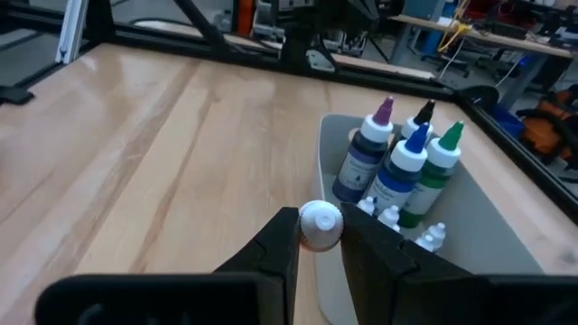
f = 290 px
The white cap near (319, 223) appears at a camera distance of 8 centimeters.
